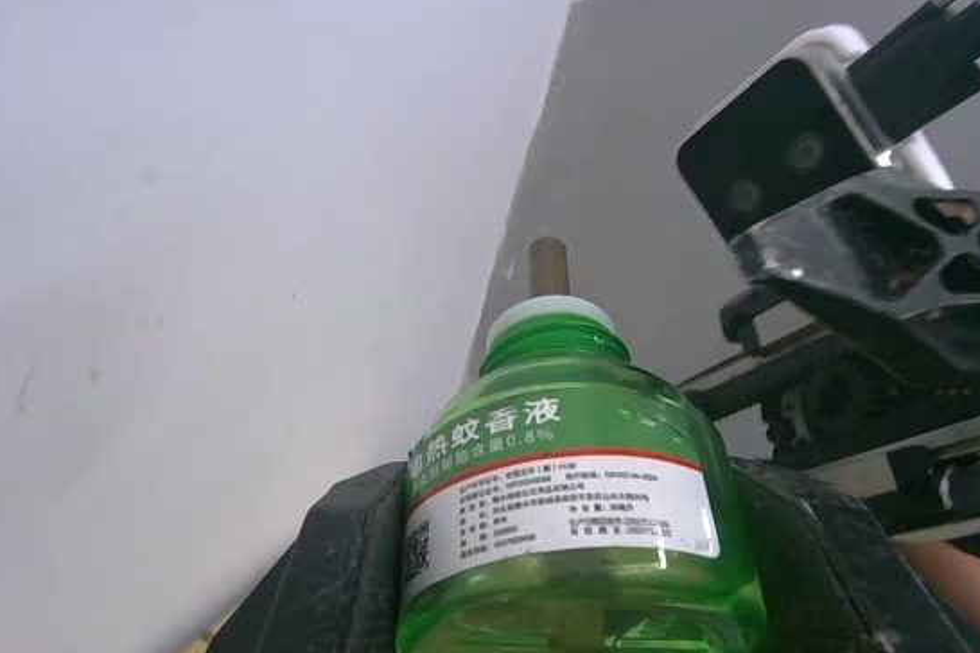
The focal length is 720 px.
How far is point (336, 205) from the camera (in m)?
0.402
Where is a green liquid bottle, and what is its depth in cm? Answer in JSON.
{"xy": [582, 565], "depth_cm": 6.8}
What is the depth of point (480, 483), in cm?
7.6
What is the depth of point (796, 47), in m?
0.149
